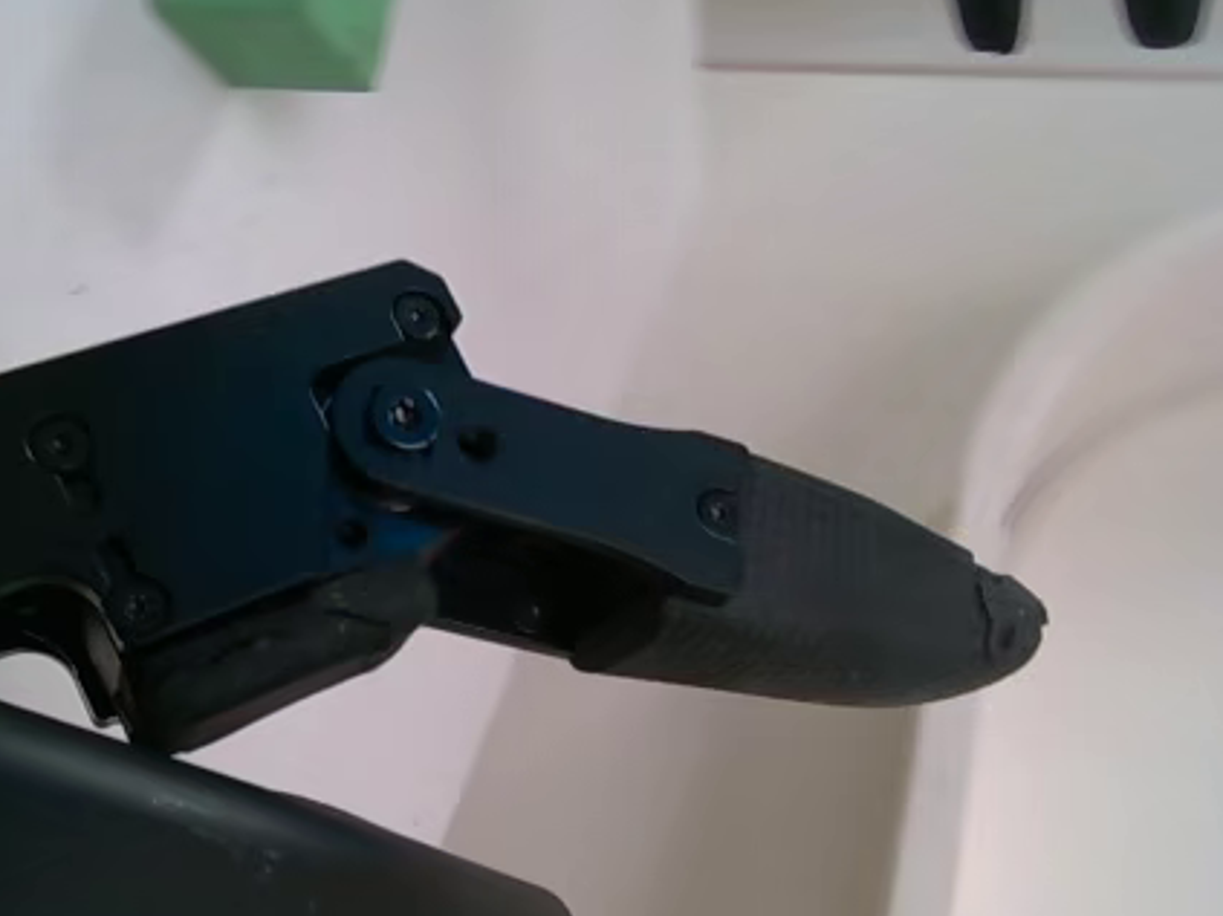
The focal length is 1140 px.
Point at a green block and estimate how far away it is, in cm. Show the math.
Position in the image: (281, 4)
Edges: (154, 7), (388, 7)
Span in the image = 388 - 154 = 234 px
Actual span: about 6.2 cm
Distance = focal length * actual span / span in the image = 1140 * 6.2 / 234 = 30.2 cm
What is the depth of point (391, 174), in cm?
43.7
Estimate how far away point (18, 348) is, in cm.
28.1
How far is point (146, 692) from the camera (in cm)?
8.3
